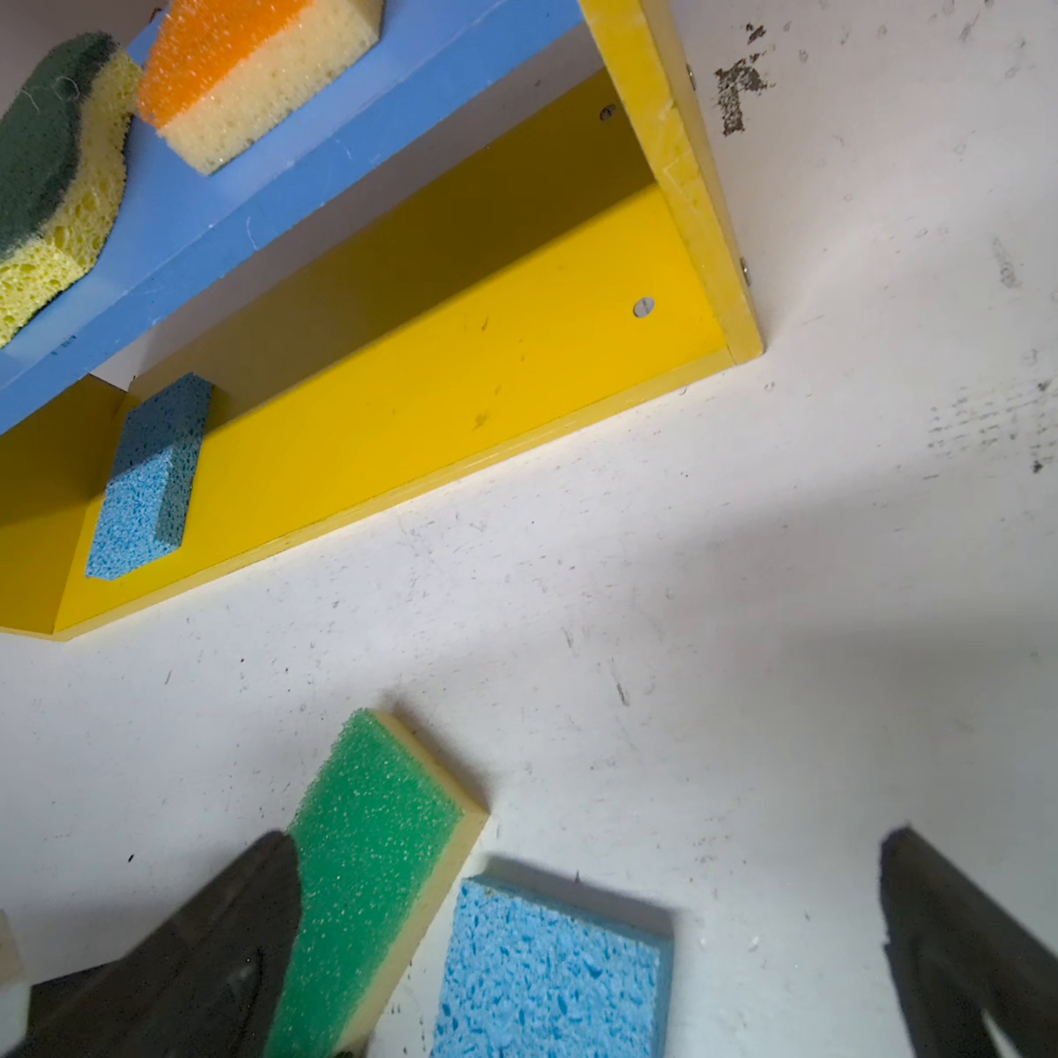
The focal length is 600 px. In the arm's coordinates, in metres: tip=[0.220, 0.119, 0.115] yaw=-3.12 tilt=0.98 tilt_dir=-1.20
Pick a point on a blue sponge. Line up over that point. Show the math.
Blue sponge: at (554, 979)
Going straight down, the gripper lands at: (751, 830)
Gap right in the picture ~ -0.062 m
Gap up in the picture ~ -0.038 m
Picture right, in the arm's axes = (cos(yaw), sin(yaw)) = (cos(-3.12), sin(-3.12)) = (-1.000, -0.022)
Picture up, in the arm's axes = (-sin(yaw), cos(yaw)) = (0.022, -1.000)
Move = gap right * picture right + gap up * picture up = -0.062 * (-1.000, -0.022) + (-0.038) * (0.022, -1.000) = (0.061, 0.039) m
Goal = tip + move = (0.220, 0.119) + (0.061, 0.039) = (0.281, 0.158) m
Length of the move = sqrt(0.061**2 + 0.039**2) = 0.072 m
Lined up to begin with (within 0.02 m)? 0.072 >= 0.02, so no
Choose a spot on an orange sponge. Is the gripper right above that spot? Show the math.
Orange sponge: at (242, 56)
Going straight down, the gripper lands at: (751, 830)
Gap right in the picture ~ -0.068 m
Gap up in the picture ~ 0.170 m
Picture right, in the arm's axes = (cos(yaw), sin(yaw)) = (cos(-3.12), sin(-3.12)) = (-1.000, -0.022)
Picture up, in the arm's axes = (-sin(yaw), cos(yaw)) = (0.022, -1.000)
Move = gap right * picture right + gap up * picture up = -0.068 * (-1.000, -0.022) + 0.170 * (0.022, -1.000) = (0.072, -0.169) m
Goal = tip + move = (0.220, 0.119) + (0.072, -0.169) = (0.292, -0.050) m
Length of the move = sqrt(0.072**2 + (-0.169)**2) = 0.184 m
Lined up (within 0.02 m)? 0.184 >= 0.02, so no
